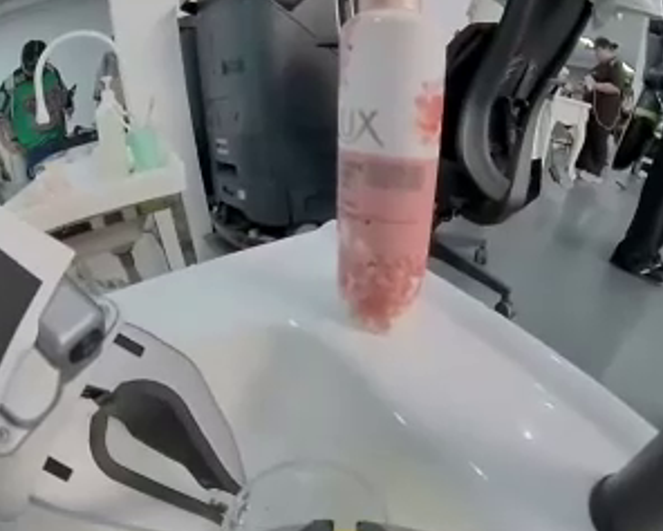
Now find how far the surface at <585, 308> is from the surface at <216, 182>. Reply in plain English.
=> Somewhere around 1610 millimetres.
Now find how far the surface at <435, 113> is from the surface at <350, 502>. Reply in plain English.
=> Somewhere around 201 millimetres.
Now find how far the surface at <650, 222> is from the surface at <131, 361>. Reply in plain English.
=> Somewhere around 1934 millimetres.
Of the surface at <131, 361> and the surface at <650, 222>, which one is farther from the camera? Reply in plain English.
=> The surface at <650, 222> is more distant.
